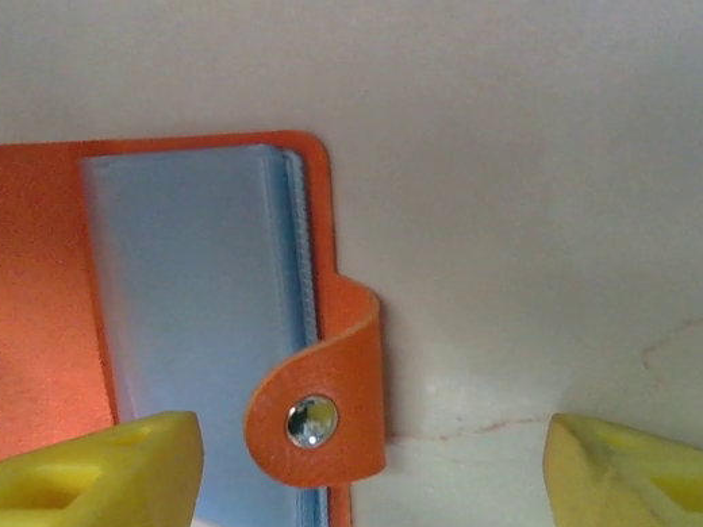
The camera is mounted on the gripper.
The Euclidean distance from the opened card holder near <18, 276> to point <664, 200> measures 14 centimetres.
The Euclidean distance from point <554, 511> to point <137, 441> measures 7 centimetres.
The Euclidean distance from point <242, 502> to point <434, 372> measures 6 centimetres.
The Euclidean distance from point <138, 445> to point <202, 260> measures 5 centimetres.
